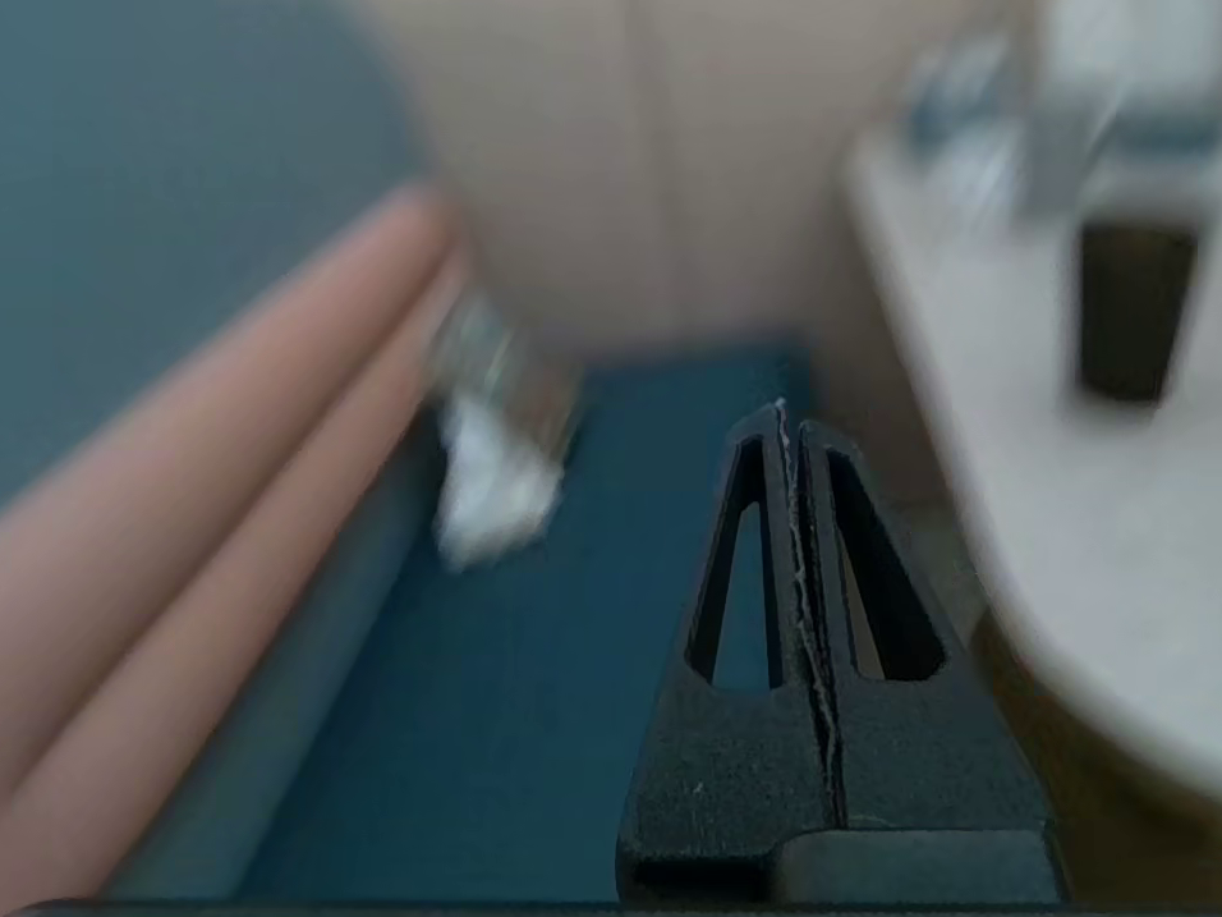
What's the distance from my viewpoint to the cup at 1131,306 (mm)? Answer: 477 millimeters
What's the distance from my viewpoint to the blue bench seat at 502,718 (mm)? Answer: 794 millimeters
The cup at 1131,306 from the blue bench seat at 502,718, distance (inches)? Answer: 25.0 inches
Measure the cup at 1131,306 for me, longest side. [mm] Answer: 110 millimeters
